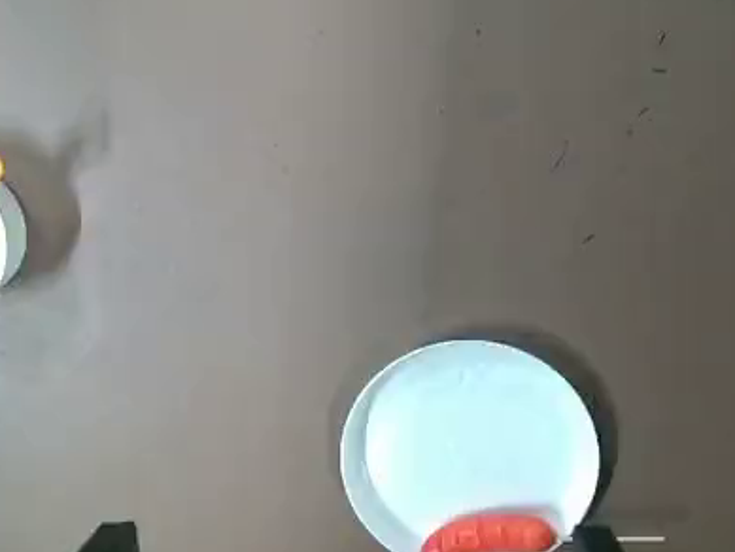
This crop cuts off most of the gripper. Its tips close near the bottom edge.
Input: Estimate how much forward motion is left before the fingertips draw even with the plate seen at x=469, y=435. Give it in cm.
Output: The plate seen at x=469, y=435: 36.6 centimetres.
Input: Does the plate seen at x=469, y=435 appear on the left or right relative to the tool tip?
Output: Pretty sure it's right.
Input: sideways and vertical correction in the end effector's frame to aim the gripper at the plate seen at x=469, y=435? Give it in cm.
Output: It's 5.7 centimetres to the right and 10.5 centimetres down in the gripper's frame.
